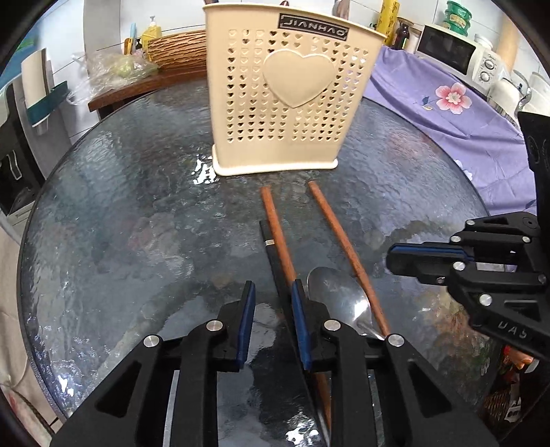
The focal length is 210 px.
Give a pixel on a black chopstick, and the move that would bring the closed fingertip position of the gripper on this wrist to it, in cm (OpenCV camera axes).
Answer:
[271, 254], offset (-0.2, -1.8, 2.1)

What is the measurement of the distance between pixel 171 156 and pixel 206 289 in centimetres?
16.4

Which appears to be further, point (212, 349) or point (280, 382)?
point (280, 382)

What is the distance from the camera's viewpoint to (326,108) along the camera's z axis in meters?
0.157

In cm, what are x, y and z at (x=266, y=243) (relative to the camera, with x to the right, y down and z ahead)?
(-0.6, 0.9, 15.7)

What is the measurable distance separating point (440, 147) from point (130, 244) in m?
0.603

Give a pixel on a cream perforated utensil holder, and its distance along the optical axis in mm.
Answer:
(293, 99), 142 mm

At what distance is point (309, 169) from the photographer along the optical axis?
0.216 metres

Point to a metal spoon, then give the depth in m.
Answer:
(340, 296), 0.115 m

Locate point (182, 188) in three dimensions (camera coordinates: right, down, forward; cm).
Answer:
(-8.7, -4.0, 18.3)

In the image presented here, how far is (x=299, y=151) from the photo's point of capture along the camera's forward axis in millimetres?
194

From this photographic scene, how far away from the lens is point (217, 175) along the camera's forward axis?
0.198 meters

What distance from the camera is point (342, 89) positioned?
0.461ft

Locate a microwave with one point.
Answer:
[457,51]

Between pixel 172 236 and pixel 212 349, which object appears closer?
pixel 212 349

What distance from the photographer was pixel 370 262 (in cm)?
16.0

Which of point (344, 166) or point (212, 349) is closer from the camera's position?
point (212, 349)

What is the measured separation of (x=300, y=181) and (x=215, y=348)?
0.172 m

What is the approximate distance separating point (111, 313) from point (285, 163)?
0.668 feet

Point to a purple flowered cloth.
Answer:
[443,102]

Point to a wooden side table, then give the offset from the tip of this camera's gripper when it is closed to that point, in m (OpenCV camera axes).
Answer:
(145, 86), offset (-0.402, -0.485, 0.314)

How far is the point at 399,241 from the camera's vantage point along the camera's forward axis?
176mm

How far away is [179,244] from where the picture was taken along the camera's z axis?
0.494 ft
